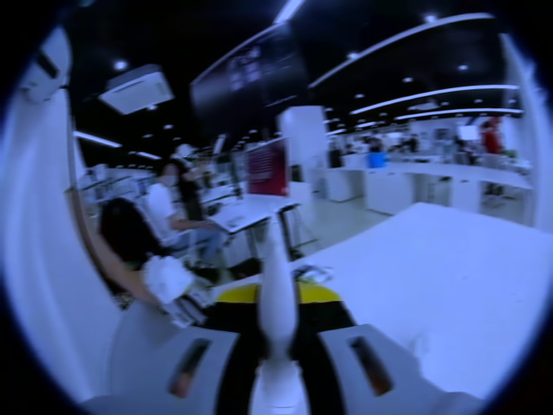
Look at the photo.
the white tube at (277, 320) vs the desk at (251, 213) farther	the desk
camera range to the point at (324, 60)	2.376 meters
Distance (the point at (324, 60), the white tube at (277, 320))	3.514 meters
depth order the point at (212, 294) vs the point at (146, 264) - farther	the point at (212, 294)
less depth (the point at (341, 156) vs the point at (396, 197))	the point at (396, 197)
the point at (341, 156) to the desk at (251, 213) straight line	3.223 meters
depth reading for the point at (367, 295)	0.370 meters
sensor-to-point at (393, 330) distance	0.242 meters
